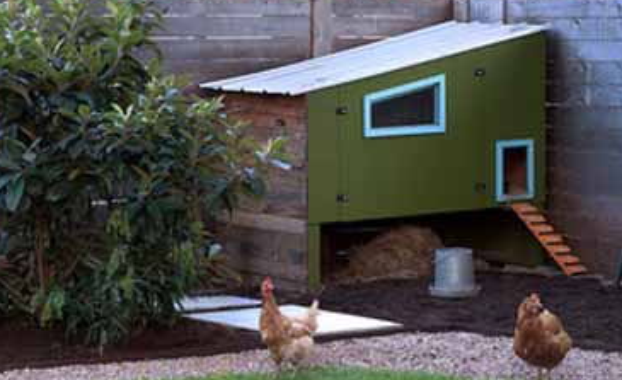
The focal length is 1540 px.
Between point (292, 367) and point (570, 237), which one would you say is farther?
point (570, 237)

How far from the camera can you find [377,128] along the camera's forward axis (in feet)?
32.0

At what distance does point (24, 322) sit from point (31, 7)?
1.65 metres

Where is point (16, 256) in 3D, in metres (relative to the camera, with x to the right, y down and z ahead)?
(-1.54, 0.35, 8.21)

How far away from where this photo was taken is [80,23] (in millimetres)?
8308

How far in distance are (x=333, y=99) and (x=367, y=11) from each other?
5.16 feet

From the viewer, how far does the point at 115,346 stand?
25.5ft

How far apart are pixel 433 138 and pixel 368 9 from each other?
4.47ft

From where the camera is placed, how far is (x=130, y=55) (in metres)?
8.32

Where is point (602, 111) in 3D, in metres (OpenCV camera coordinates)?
(1.92, -0.52, 10.10)

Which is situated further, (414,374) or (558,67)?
(558,67)

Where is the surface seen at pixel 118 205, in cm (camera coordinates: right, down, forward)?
(-98, 8, 792)

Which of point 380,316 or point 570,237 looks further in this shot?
point 570,237

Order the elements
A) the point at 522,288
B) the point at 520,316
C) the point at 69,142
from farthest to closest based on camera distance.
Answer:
the point at 522,288, the point at 69,142, the point at 520,316

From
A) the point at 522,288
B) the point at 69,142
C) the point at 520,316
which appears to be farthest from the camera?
the point at 522,288

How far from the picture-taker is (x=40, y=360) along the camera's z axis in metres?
7.45

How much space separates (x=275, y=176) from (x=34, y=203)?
2.14m

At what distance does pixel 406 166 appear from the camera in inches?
389

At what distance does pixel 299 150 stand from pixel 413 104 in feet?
2.96

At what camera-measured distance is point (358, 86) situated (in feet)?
31.4

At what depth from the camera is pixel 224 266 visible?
9.73m

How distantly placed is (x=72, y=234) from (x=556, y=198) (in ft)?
12.2

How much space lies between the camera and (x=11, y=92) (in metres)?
8.00
